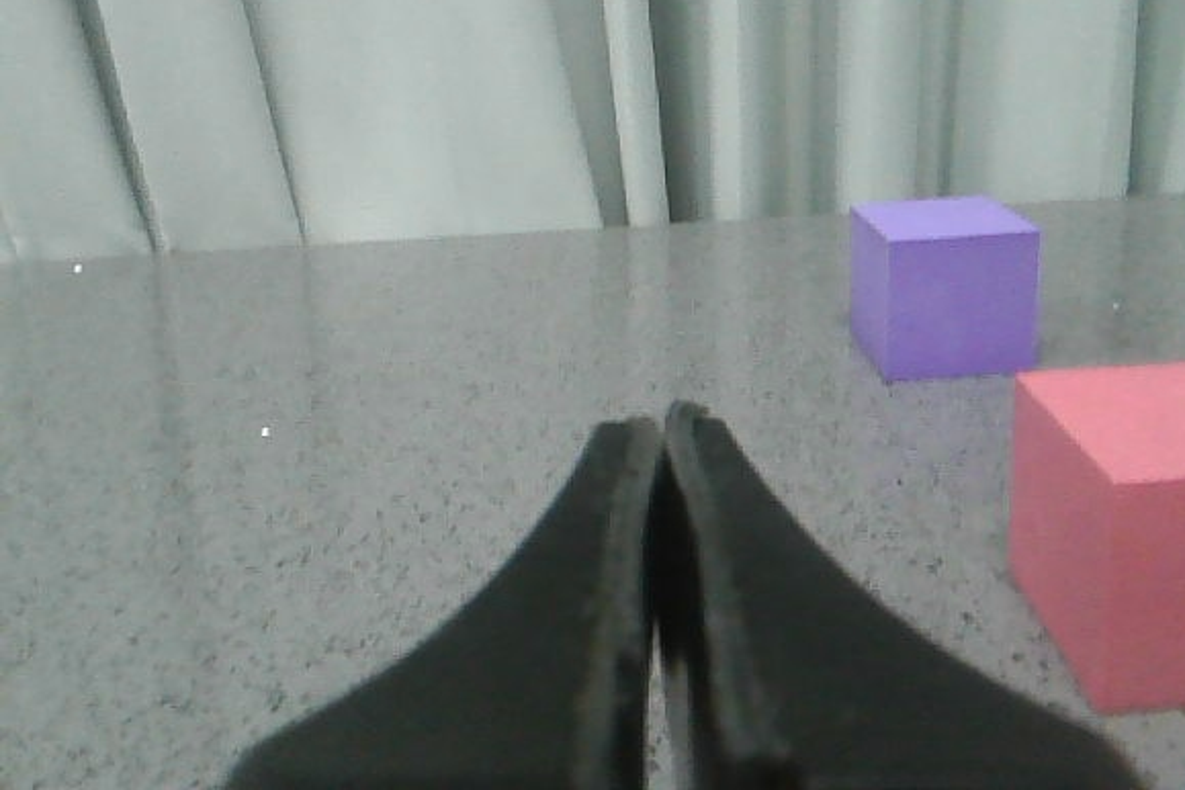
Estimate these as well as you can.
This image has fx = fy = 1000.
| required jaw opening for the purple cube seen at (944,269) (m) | 0.078 |
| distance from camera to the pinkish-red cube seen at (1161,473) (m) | 0.220 |
